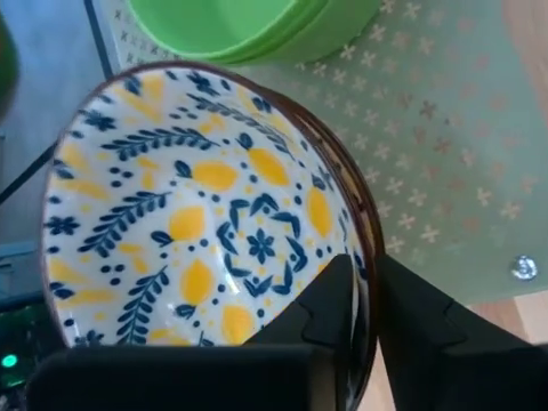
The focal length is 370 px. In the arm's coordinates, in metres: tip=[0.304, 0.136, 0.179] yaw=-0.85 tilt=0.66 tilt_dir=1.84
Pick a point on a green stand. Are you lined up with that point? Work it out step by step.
Green stand: at (464, 171)
Where the gripper would land if it went straight down: (429, 246)
Gap right in the image ≈ 0.014 m
Gap up in the image ≈ 0.031 m
Image right, in the arm's axes = (cos(yaw), sin(yaw)) = (cos(-0.85), sin(-0.85)) = (0.660, -0.751)
Image up, in the arm's axes = (-sin(yaw), cos(yaw)) = (0.751, 0.660)
Move = gap right * image right + gap up * image up = 0.014 * (0.660, -0.751) + 0.031 * (0.751, 0.660) = (0.033, 0.010) m
Target = tip + move = (0.304, 0.136) + (0.033, 0.010) = (0.337, 0.146) m
Distance to move = sqrt(0.033^2 + 0.010^2) = 0.034 m
Lined up (within 0.02 m)? 0.034 >= 0.02, so no
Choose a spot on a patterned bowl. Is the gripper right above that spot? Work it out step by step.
Patterned bowl: at (209, 233)
Where the gripper would land if it went straight down: (429, 246)
Gap right in the image ≈ -0.072 m
Gap up in the image ≈ 0.006 m
Image right, in the arm's axes = (cos(yaw), sin(yaw)) = (cos(-0.85), sin(-0.85)) = (0.660, -0.751)
Image up, in the arm's axes = (-sin(yaw), cos(yaw)) = (0.751, 0.660)
Move = gap right * image right + gap up * image up = -0.072 * (0.660, -0.751) + 0.006 * (0.751, 0.660) = (-0.043, 0.058) m
Target = tip + move = (0.304, 0.136) + (-0.043, 0.058) = (0.261, 0.194) m
Distance to move = sqrt((-0.043)^2 + 0.058^2) = 0.072 m
Lined up (within 0.02 m)? 0.072 >= 0.02, so no
